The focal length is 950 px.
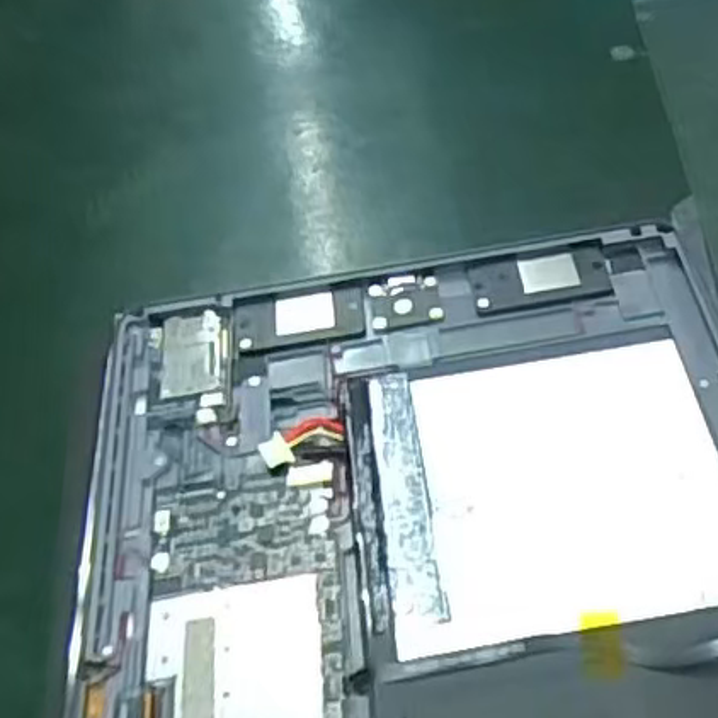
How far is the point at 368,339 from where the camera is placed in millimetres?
274

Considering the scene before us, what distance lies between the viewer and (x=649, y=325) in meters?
0.259

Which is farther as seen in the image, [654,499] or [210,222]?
[210,222]

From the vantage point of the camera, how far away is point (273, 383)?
0.269 m

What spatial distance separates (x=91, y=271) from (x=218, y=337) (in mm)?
94

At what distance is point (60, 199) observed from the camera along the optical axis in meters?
0.373

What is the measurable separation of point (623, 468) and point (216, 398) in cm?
11.1

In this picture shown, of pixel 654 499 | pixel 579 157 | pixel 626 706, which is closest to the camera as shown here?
pixel 626 706

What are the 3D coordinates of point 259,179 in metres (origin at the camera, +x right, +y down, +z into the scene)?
(-0.037, -0.067, 0.357)

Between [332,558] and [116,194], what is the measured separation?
0.193 metres

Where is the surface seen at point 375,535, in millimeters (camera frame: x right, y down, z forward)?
(4, 42, 236)

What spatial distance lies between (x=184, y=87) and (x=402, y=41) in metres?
0.094

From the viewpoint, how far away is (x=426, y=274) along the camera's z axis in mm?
283

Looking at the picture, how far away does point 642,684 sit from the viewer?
0.672ft

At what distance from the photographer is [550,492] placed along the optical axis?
23.6 centimetres

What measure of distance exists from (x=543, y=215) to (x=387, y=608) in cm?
16.9

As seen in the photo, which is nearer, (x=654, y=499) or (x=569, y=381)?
(x=654, y=499)

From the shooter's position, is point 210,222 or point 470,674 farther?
point 210,222

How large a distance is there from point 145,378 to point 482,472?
0.328 feet

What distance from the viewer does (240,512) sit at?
0.812 feet

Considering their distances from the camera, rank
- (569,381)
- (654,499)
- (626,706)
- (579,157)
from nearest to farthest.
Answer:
(626,706) → (654,499) → (569,381) → (579,157)

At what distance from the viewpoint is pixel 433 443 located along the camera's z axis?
0.249 metres

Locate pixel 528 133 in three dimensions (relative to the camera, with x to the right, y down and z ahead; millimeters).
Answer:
(65, -87, 358)
